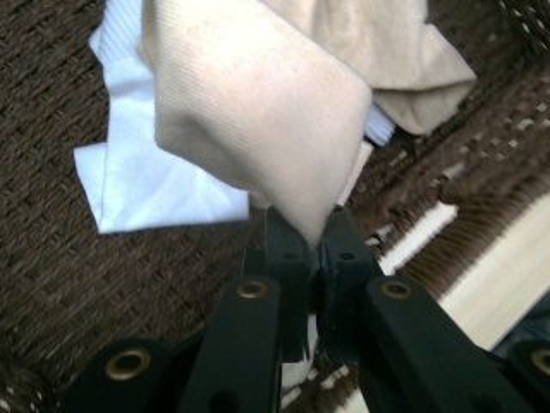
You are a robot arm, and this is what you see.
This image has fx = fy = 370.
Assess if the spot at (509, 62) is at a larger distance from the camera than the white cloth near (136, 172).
yes

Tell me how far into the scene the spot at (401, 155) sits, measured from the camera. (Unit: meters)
0.253 m

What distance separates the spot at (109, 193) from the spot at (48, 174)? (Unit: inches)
1.5 in

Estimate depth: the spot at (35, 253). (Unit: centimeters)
20.3 cm

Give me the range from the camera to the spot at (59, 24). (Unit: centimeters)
19.9 cm

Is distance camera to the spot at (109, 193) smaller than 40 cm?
yes

